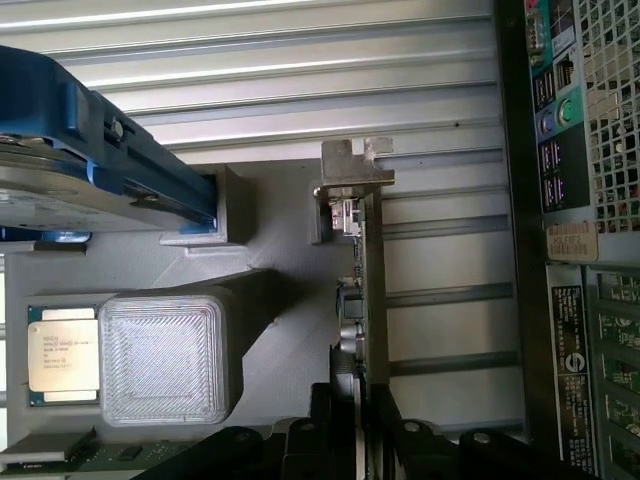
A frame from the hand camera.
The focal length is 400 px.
Question: Say how far point (501, 99) is from the gpu at (374, 301). (Unit: inches) Roughly is fine.
Answer: 6 in

Question: Point (382, 125) vs the gpu at (374, 301), which is nearer the lens?
Answer: the gpu at (374, 301)

Question: distance camera point (382, 73)
(Unit: inches) Roughly is fine.
Answer: 9 in

Question: What's the camera's distance to point (214, 379) in inches? Roughly is fine.
Answer: 3 in

Question: Along the viewing direction, how far away is point (577, 283) in inches? Roughly is fine.
Answer: 8 in

Question: Find the difference in distance from the camera, point (501, 99) versus point (191, 357). (Unit: inches) Roughly is fine.
Answer: 5 in

Question: Report the depth value at point (24, 212). (Unit: inches) Roughly is fine.
Answer: 6 in

